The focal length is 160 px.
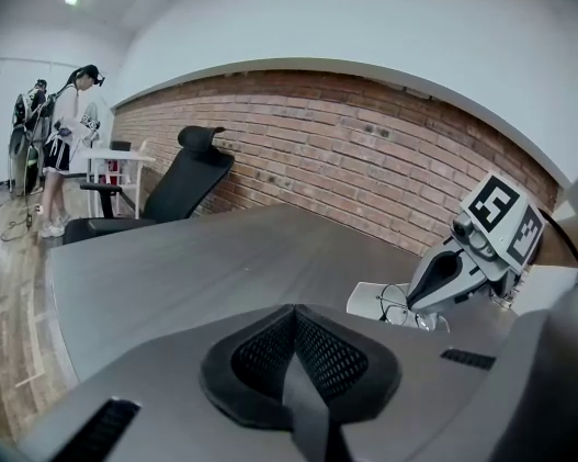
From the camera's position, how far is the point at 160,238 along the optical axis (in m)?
0.252

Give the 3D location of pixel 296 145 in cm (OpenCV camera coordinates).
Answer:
(3.7, -42.5, 76.4)

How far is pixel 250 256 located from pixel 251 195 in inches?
27.50

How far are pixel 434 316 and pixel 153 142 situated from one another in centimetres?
227.2

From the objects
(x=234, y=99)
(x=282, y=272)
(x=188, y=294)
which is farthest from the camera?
(x=234, y=99)

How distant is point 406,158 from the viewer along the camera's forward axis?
0.577 meters

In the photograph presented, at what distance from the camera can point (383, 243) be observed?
65.8 cm

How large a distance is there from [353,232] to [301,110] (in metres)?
0.646

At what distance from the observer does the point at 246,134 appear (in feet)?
2.844

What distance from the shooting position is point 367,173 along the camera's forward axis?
660 millimetres

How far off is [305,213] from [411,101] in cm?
70.7

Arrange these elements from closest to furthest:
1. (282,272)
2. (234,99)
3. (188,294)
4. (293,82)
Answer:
1. (188,294)
2. (282,272)
3. (293,82)
4. (234,99)

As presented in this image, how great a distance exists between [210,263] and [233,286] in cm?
5.9

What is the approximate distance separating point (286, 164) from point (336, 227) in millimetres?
414

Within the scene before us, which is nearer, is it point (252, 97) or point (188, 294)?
point (188, 294)

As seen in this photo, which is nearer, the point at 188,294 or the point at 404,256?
the point at 188,294

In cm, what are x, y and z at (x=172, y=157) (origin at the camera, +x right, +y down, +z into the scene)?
(-101.9, -63.6, 121.0)

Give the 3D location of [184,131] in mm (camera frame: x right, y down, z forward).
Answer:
(-633, -599, 817)

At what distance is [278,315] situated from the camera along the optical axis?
9.5 cm

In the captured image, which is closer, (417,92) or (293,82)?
(417,92)

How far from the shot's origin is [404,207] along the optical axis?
0.625 metres

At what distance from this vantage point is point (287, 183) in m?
0.827

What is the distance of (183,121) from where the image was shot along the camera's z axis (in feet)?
3.542
